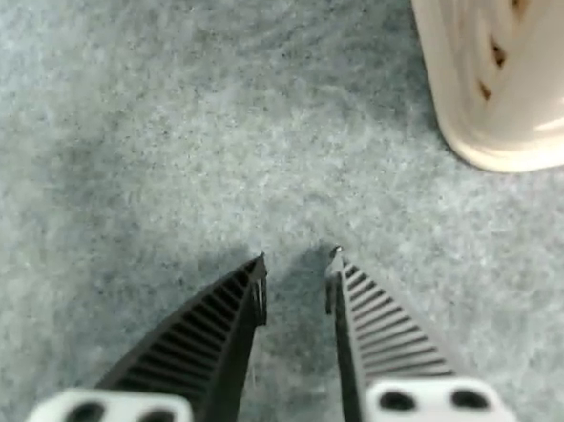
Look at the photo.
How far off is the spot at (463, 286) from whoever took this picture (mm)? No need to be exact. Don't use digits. One hundred thirteen millimetres.
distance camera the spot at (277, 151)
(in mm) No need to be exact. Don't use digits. One hundred thirty-three millimetres.
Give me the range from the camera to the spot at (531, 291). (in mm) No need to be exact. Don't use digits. One hundred eight millimetres.
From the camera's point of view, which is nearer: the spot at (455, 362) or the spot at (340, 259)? The spot at (455, 362).
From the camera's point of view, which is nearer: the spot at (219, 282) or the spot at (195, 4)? The spot at (219, 282).
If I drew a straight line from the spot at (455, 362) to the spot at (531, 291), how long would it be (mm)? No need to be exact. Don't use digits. Forty-one millimetres.
